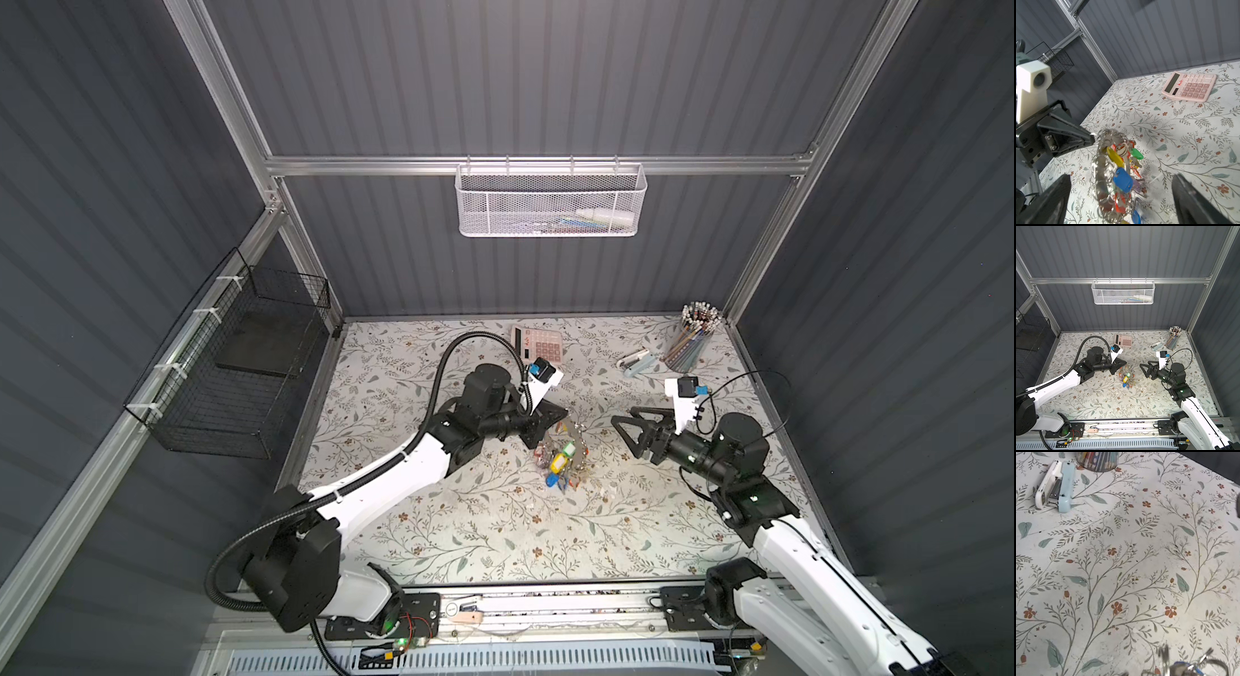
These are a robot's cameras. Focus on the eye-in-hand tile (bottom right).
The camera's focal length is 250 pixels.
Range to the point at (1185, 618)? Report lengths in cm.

about 35.5cm

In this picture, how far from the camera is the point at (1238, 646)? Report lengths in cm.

about 34.0cm

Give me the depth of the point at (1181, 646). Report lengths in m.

about 0.333m

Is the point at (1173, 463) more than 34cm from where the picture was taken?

yes

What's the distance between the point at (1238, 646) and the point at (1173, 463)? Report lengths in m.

about 0.396m

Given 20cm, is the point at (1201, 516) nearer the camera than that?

no

